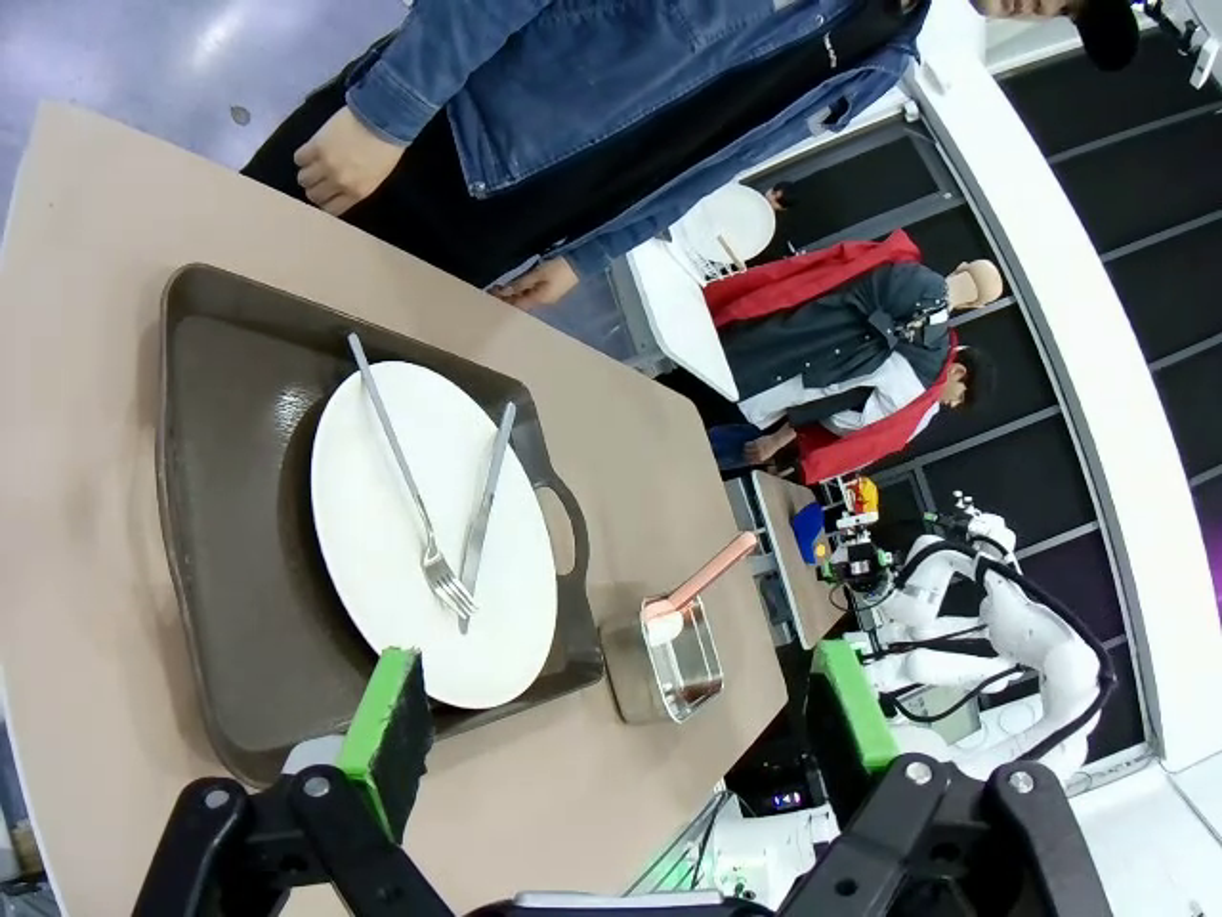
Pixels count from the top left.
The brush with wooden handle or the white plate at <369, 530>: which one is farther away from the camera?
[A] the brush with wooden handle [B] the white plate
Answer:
[A] the brush with wooden handle
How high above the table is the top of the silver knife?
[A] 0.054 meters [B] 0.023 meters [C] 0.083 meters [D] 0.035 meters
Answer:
[D] 0.035 meters
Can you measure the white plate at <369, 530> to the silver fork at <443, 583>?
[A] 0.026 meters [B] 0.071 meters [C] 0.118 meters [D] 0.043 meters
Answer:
[B] 0.071 meters
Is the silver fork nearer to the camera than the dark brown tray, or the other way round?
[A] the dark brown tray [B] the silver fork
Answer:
[A] the dark brown tray
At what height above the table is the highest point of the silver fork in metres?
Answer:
0.019 meters
